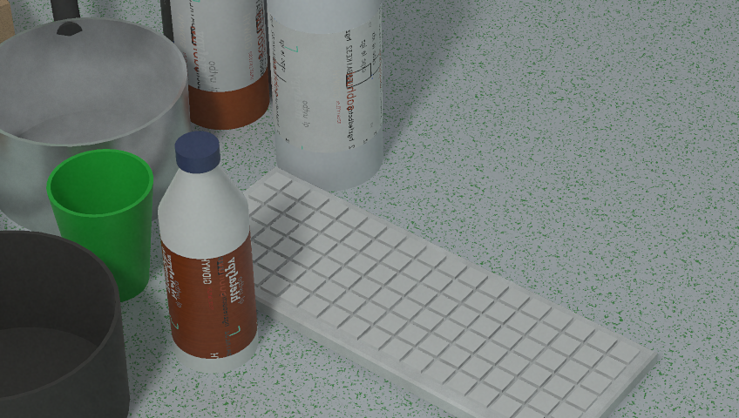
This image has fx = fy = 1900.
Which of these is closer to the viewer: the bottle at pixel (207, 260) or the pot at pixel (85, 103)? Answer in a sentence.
For the bottle at pixel (207, 260) versus the pot at pixel (85, 103), closer to the camera is the bottle.
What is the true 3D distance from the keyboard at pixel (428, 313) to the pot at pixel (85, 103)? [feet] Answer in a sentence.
Taking depth into account, the keyboard at pixel (428, 313) and the pot at pixel (85, 103) are 1.3 ft apart.
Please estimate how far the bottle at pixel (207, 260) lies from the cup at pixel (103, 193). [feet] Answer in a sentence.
The cup at pixel (103, 193) lies at a distance from the bottle at pixel (207, 260) of about 0.6 ft.
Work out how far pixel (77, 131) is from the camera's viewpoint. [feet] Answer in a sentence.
The camera is separated from pixel (77, 131) by 5.2 ft.
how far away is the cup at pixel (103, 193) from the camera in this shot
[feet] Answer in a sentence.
The cup at pixel (103, 193) sits 4.7 ft from the camera.
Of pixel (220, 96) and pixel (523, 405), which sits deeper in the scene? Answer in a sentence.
Comparing pixel (523, 405) and pixel (220, 96), the more distant object is pixel (220, 96).
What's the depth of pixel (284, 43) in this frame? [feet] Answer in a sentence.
From where the picture was taken, pixel (284, 43) is about 4.7 ft away.
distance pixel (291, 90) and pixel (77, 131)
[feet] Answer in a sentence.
Pixel (291, 90) and pixel (77, 131) sit about 0.7 ft from each other.
